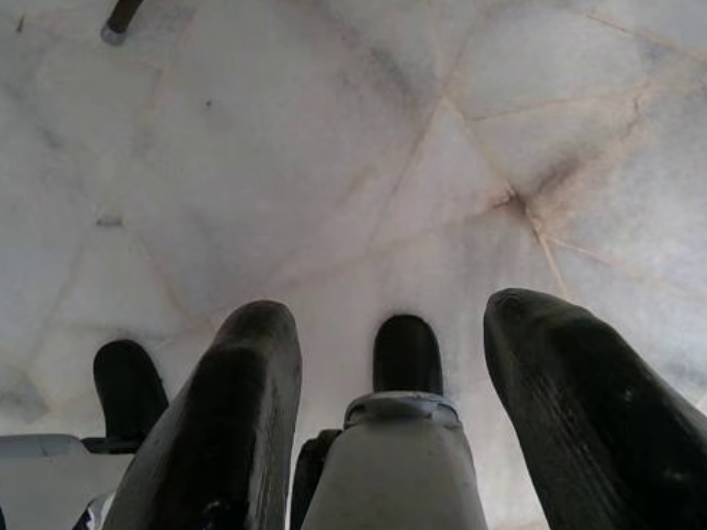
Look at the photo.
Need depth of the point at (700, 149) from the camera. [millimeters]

It's 611 mm away.

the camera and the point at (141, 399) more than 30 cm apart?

yep

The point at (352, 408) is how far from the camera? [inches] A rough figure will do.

That's 14 in.

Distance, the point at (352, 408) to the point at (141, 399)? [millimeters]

Straight line: 366 mm.

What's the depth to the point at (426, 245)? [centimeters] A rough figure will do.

It's about 63 cm away.

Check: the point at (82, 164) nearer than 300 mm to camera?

nope

